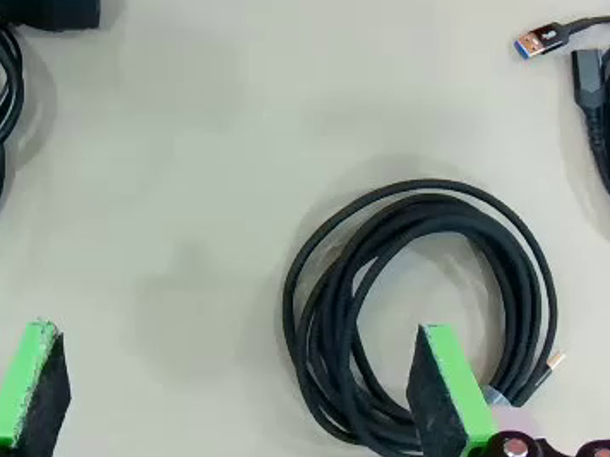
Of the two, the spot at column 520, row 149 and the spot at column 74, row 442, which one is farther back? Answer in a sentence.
From the camera's viewpoint, the farther of the spot at column 520, row 149 and the spot at column 74, row 442 is the spot at column 520, row 149.
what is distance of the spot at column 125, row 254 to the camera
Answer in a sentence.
The spot at column 125, row 254 has a depth from the camera of 9.5 inches.
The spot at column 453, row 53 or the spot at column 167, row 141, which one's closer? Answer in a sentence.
Of the spot at column 167, row 141 and the spot at column 453, row 53, the lower depth value goes to the spot at column 167, row 141.
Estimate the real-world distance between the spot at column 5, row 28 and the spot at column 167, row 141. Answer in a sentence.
A string stretched from the spot at column 5, row 28 to the spot at column 167, row 141 would measure 3.3 inches.
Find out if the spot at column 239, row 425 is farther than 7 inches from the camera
yes
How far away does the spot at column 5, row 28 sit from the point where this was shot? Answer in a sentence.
The z-distance from the camera to the spot at column 5, row 28 is 8.8 inches.
